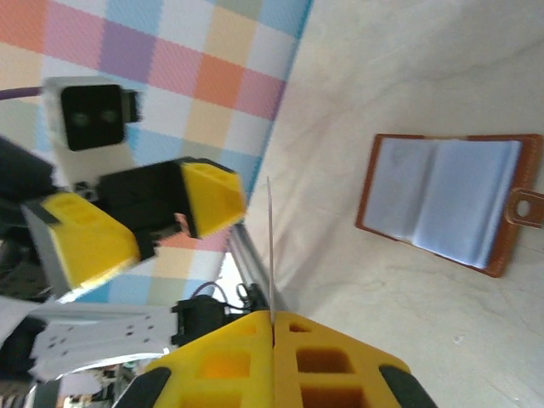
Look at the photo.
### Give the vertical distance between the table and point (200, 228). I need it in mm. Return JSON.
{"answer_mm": 198}

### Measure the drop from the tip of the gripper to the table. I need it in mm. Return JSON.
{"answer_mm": 211}

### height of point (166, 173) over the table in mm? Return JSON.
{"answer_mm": 228}

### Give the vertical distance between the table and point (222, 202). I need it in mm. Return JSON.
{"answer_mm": 193}

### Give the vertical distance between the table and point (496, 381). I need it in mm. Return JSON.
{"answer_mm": 0}

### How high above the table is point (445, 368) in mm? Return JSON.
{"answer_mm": 0}

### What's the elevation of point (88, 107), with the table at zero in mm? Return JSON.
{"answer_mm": 285}

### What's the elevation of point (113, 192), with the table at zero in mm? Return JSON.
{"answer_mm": 262}

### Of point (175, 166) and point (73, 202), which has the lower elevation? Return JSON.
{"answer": "point (175, 166)"}

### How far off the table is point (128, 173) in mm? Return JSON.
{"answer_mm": 255}

